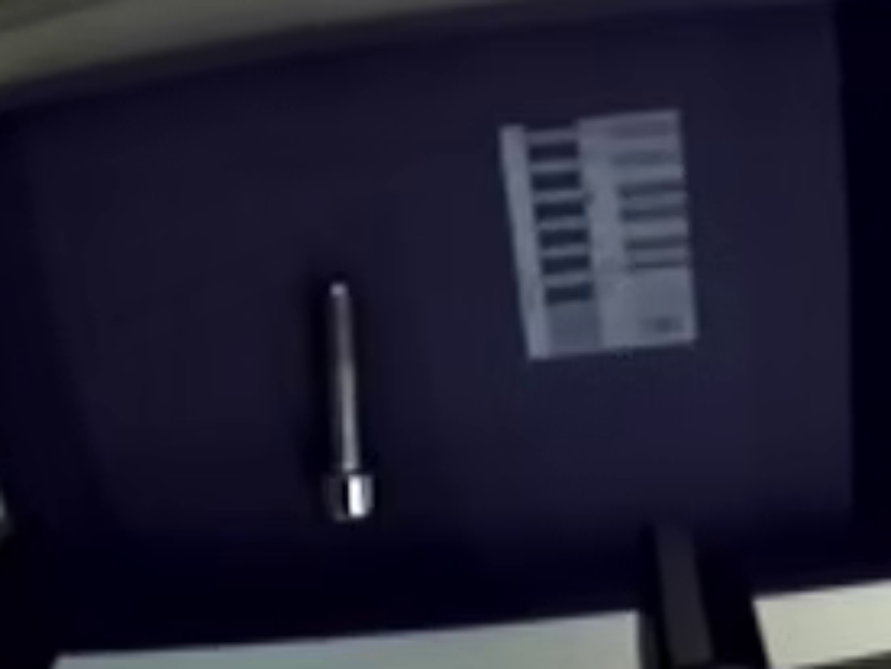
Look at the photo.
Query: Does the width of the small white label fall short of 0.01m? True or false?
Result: False
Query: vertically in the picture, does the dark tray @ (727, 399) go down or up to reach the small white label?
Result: Up
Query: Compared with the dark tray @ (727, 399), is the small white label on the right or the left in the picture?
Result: Left
